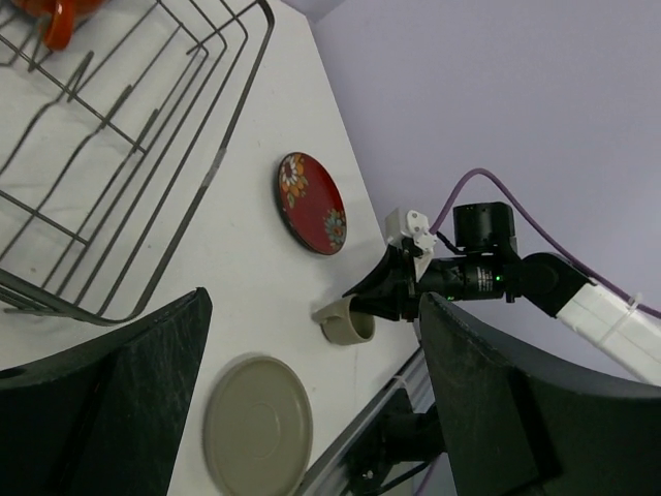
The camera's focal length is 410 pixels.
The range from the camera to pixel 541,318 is 73.4 centimetres.
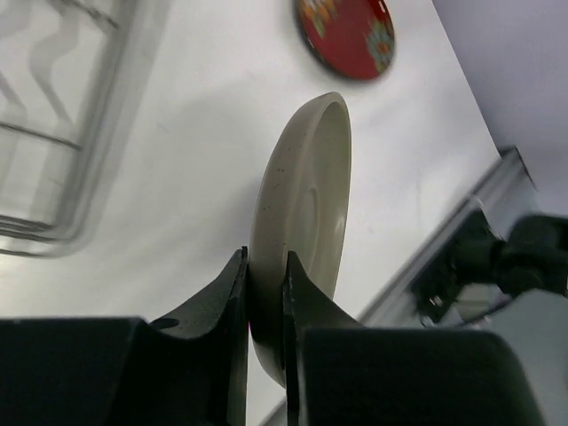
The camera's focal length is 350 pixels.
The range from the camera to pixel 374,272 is 42.6 centimetres.
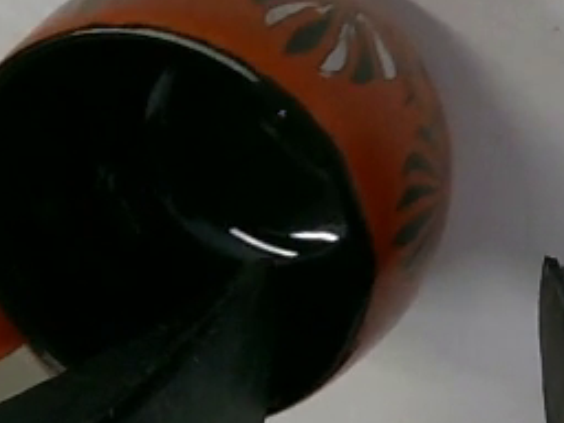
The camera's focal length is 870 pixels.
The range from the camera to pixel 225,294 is 12.7 centimetres.
